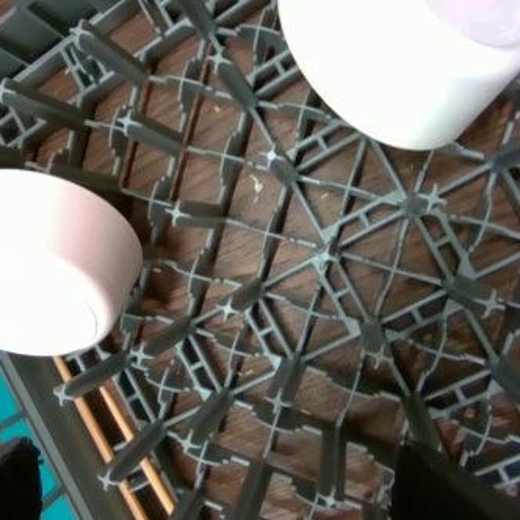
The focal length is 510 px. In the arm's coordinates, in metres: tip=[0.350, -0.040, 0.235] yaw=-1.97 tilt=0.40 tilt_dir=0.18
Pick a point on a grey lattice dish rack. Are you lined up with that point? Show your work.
Grey lattice dish rack: at (346, 298)
Where the gripper would land: (300, 301)
Gap right in the picture ≈ 0.028 m
Gap up in the picture ≈ 0.003 m
Picture right, in the arm's axes = (cos(yaw), sin(yaw)) = (cos(-1.97), sin(-1.97)) = (-0.389, -0.921)
Picture up, in the arm's axes = (-sin(yaw), cos(yaw)) = (0.921, -0.389)
Move = gap right · picture right + gap up · picture up = 0.028 · (-0.389, -0.921) + 0.003 · (0.921, -0.389) = (-0.008, -0.027) m
Target = tip + move = (0.350, -0.040) + (-0.008, -0.027) = (0.342, -0.067) m
Distance to move = √((-0.008)² + (-0.027)²) = 0.028 m
Lined up (within 0.02 m)? 0.028 ≥ 0.02, so no
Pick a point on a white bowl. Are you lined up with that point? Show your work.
White bowl: at (32, 257)
Where the gripper would land: (300, 301)
Gap right in the picture ≈ -0.117 m
Gap up in the picture ≈ 0.031 m
Picture right, in the arm's axes = (cos(yaw), sin(yaw)) = (cos(-1.97), sin(-1.97)) = (-0.389, -0.921)
Picture up, in the arm's axes = (-sin(yaw), cos(yaw)) = (0.921, -0.389)
Move = gap right · picture right + gap up · picture up = -0.117 · (-0.389, -0.921) + 0.031 · (0.921, -0.389) = (0.074, 0.096) m
Target = tip + move = (0.350, -0.040) + (0.074, 0.096) = (0.424, 0.056) m
Distance to move = √(0.074² + 0.096²) = 0.121 m
Lined up (within 0.02 m)? 0.121 ≥ 0.02, so no
